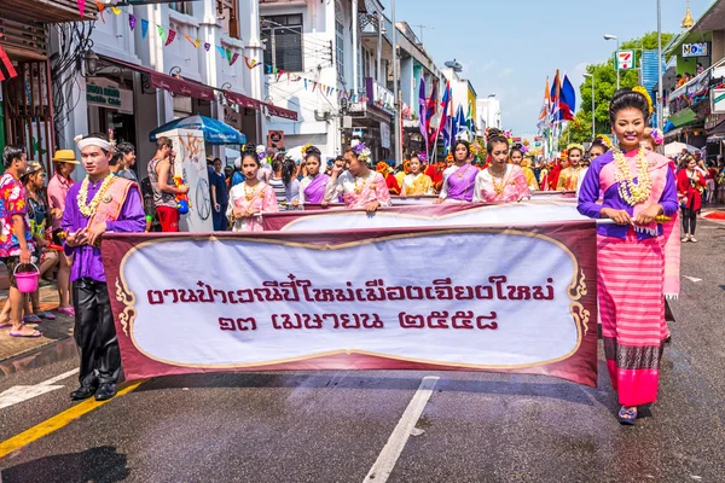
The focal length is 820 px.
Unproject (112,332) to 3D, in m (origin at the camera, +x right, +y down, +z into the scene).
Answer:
(-1.74, 0.64, 5.70)

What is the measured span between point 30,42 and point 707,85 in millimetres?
24744

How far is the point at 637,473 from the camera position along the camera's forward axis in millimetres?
4043

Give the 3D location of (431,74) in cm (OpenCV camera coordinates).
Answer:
(529, -1274, 6219)

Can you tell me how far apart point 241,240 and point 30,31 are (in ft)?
27.4

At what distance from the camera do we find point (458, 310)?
16.5ft

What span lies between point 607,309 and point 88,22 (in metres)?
11.7

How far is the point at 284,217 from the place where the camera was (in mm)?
8648

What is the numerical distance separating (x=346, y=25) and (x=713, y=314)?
28.2 meters

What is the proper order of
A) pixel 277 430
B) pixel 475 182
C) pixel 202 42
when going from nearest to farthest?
pixel 277 430 → pixel 475 182 → pixel 202 42

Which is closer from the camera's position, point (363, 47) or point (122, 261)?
point (122, 261)

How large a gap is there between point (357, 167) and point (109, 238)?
3.95 m

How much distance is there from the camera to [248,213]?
865cm

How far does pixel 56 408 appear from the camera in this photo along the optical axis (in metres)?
5.56

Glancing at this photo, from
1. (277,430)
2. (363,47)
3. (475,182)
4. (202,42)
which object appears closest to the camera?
(277,430)

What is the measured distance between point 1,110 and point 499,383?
9217 millimetres

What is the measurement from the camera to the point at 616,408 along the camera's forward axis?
16.8 feet

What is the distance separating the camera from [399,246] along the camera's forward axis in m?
5.03

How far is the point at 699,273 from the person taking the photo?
467 inches

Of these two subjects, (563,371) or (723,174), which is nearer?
(563,371)

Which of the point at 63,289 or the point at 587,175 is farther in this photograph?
the point at 63,289

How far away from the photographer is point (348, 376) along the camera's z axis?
19.9 feet

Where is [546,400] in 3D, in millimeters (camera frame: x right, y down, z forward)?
(1198, 1033, 5312)
